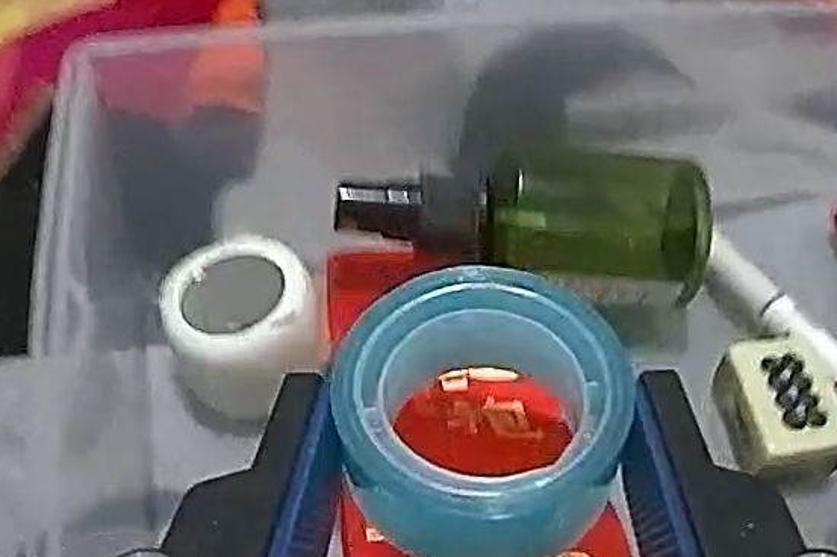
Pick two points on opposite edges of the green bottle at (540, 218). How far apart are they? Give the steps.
True size ≈ 9.6 cm
Edges: (335, 200), (713, 234)
Size in pixels = √((713 − 335)² + (234 − 200)²) = 380 px
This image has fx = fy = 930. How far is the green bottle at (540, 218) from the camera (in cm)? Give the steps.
Distance from the camera = focal length × true size / size in pixels = 930 × 9.6 / 380 = 23.5 cm
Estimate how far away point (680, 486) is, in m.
0.092
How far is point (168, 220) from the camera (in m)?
0.236
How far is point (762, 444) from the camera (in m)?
0.203
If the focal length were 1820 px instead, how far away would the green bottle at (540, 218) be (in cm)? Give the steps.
Distance from the camera = focal length × true size / size in pixels = 1820 × 9.6 / 380 = 46.0 cm
